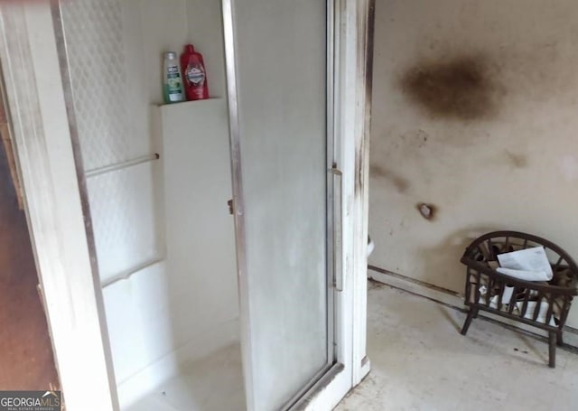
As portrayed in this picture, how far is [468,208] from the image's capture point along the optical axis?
2436 mm

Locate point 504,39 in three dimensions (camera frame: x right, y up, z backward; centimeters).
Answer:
(93, 72, -211)

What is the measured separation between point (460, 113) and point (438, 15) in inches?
18.2

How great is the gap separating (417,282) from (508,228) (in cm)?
61

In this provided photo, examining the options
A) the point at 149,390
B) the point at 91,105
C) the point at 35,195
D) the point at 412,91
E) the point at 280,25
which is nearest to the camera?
the point at 35,195

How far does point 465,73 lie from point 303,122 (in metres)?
1.10

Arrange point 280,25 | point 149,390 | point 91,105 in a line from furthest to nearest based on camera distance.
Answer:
point 149,390 → point 91,105 → point 280,25

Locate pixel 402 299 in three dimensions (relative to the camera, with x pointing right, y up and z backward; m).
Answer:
(0.63, -0.52, -2.71)

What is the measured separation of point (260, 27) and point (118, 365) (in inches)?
54.9

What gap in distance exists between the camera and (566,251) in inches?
86.4

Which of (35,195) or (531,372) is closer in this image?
(35,195)

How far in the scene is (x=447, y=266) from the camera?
260cm

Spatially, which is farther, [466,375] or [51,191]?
[466,375]

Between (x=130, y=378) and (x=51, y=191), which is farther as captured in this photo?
(x=130, y=378)

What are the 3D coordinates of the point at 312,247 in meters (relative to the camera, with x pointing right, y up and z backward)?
(0.08, -0.15, -1.69)

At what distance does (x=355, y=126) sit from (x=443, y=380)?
3.84 feet

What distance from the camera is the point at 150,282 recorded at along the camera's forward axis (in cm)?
196

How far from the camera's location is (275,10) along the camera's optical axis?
1.32m

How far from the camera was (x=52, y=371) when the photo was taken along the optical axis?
0.94m

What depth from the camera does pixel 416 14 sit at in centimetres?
233

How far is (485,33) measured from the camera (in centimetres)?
215

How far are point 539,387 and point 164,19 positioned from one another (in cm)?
211

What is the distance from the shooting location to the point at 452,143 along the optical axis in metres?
2.39
